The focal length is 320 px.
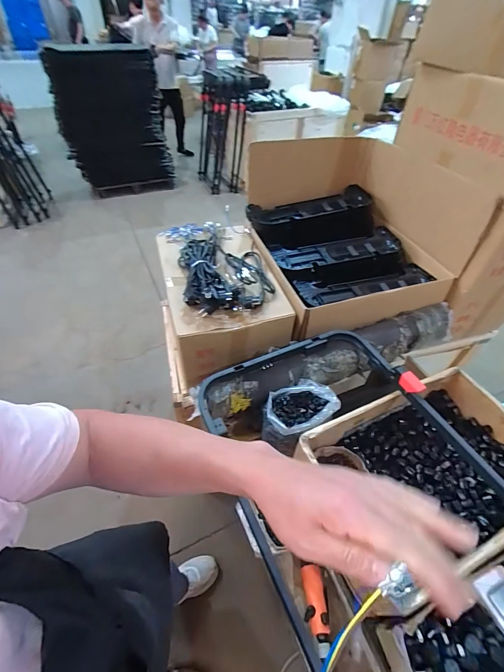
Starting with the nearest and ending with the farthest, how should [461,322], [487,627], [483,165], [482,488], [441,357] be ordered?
1. [487,627]
2. [482,488]
3. [483,165]
4. [461,322]
5. [441,357]

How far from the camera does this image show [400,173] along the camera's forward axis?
1155mm

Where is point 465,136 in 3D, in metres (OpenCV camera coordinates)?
(0.593, -0.554, 0.891)

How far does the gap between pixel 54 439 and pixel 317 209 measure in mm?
1128

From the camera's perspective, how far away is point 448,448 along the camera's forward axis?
0.85m

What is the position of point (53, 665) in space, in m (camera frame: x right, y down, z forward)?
(-0.176, 0.293, 0.285)

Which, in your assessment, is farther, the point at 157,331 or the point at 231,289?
the point at 157,331

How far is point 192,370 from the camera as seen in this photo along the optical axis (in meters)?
0.93

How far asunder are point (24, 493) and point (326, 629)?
2.178 ft

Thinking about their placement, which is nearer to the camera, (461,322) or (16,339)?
(461,322)

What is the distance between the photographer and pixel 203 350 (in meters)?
0.90

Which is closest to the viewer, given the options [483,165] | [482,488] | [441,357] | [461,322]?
[482,488]

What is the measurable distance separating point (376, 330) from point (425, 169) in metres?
0.59

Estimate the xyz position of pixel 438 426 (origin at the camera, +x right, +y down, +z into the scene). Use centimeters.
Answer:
(44.4, 21.5, 76.3)

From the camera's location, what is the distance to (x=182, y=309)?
92.5 centimetres

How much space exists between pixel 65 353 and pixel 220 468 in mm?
2053

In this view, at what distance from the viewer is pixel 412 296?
1010 millimetres

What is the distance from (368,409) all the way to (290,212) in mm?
759

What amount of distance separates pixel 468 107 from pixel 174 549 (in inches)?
71.74

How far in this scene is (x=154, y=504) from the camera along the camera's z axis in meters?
1.41

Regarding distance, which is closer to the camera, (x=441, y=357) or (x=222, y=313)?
(x=222, y=313)

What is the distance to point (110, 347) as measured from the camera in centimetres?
208.7

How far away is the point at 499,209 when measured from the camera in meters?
0.86
